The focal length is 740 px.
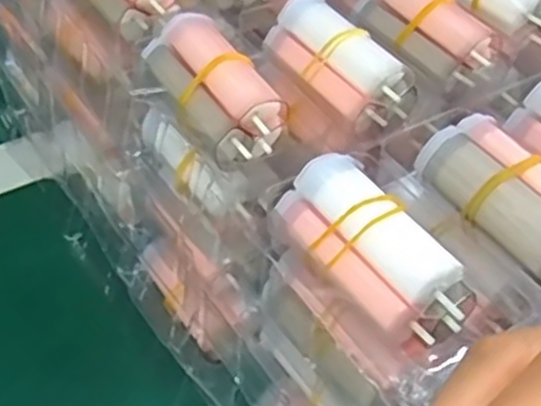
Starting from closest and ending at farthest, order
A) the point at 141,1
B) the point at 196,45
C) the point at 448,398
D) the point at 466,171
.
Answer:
the point at 448,398, the point at 466,171, the point at 196,45, the point at 141,1

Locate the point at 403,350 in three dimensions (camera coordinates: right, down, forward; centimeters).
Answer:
(4.2, 4.6, 23.5)

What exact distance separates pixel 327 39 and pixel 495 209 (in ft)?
0.335

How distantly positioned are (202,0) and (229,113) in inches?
4.15

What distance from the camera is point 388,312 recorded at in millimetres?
224

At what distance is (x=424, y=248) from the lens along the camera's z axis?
0.231 metres

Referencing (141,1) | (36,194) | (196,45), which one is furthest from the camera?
(36,194)

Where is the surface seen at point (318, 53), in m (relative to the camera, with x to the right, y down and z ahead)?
(0.020, -0.063, 0.310)

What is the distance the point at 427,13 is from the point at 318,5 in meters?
0.049

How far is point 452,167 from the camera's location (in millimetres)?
267

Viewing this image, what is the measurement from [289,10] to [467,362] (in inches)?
7.75

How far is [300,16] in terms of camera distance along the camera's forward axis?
1.037 ft

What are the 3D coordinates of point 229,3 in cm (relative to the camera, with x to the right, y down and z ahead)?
(-2.0, -9.7, 35.5)

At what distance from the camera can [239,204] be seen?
29.6cm

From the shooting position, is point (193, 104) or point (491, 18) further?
point (491, 18)

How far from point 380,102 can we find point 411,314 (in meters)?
0.110

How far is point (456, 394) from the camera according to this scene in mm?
162

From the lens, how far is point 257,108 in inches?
10.91

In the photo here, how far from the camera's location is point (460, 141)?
0.875 ft

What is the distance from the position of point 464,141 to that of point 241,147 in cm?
8.1

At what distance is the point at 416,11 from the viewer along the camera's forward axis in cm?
33.1

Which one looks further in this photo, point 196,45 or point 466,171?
point 196,45

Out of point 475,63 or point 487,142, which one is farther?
point 475,63
